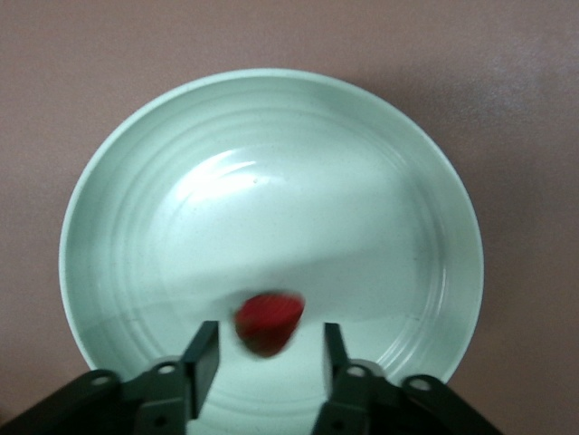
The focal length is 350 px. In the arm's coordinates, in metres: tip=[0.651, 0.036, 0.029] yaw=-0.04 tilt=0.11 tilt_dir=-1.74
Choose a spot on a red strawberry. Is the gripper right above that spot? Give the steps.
Red strawberry: at (269, 322)
Going straight down, the gripper lands at: (272, 339)
Error right in the image ≈ -0.001 m
Error up in the image ≈ 0.009 m
Image right, in the arm's axes = (cos(yaw), sin(yaw)) = (cos(-0.04), sin(-0.04)) = (0.999, -0.040)
Image up, in the arm's axes = (-sin(yaw), cos(yaw)) = (0.040, 0.999)
Move = error right × image right + error up × image up = -0.001 × (0.999, -0.040) + 0.009 × (0.040, 0.999) = (-0.001, 0.009) m
New position = tip + move = (0.651, 0.036) + (-0.001, 0.009) = (0.650, 0.045) m
Length of the move = √((-0.001)² + 0.009²) = 0.009 m
Lined up (within 0.02 m)? 0.009 < 0.02, so yes
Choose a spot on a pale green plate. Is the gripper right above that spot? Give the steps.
Pale green plate: at (127, 181)
Going straight down, the gripper lands at: (272, 339)
Error right in the image ≈ -0.065 m
Error up in the image ≈ 0.081 m
Image right, in the arm's axes = (cos(yaw), sin(yaw)) = (cos(-0.04), sin(-0.04)) = (0.999, -0.040)
Image up, in the arm's axes = (-sin(yaw), cos(yaw)) = (0.040, 0.999)
Move = error right × image right + error up × image up = -0.065 × (0.999, -0.040) + 0.081 × (0.040, 0.999) = (-0.062, 0.084) m
New position = tip + move = (0.651, 0.036) + (-0.062, 0.084) = (0.589, 0.120) m
Length of the move = √((-0.062)² + 0.084²) = 0.104 m
Lined up (within 0.02 m)? 0.104 ≥ 0.02, so no
